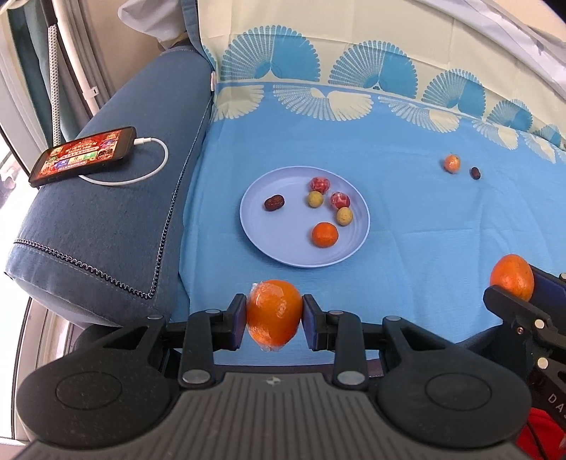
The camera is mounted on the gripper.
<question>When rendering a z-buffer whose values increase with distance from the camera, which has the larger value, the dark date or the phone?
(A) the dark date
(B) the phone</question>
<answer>A</answer>
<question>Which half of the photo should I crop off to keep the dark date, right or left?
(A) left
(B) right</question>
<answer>A</answer>
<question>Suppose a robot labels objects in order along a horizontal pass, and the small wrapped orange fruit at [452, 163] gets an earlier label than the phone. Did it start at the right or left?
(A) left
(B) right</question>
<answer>B</answer>
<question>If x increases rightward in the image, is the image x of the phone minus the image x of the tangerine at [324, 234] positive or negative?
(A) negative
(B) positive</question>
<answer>A</answer>
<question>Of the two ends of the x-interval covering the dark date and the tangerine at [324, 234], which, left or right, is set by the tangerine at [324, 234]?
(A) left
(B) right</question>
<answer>A</answer>
